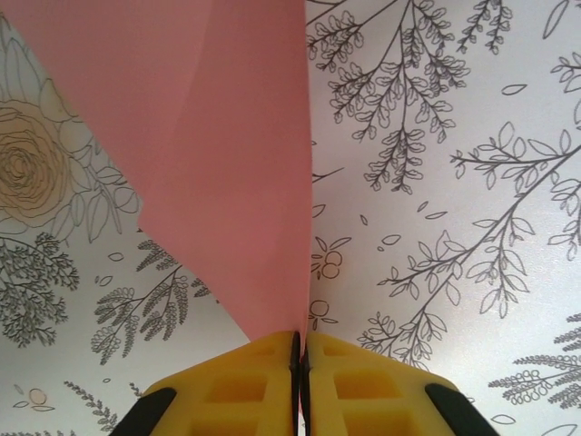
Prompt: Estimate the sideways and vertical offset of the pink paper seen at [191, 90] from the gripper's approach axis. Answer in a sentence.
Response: Move 1.3 inches to the left and 2.4 inches up.

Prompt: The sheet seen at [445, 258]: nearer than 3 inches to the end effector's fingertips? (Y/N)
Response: Y.

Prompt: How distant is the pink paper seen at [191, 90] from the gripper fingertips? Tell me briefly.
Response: 3.2 inches in a straight line.

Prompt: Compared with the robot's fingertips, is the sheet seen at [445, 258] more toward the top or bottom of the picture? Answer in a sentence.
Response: The sheet seen at [445, 258] is nearer the top of the picture than the robot's fingertips.

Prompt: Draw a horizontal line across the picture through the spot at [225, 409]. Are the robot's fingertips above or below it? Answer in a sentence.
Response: In the picture, the robot's fingertips are above the spot at [225, 409].

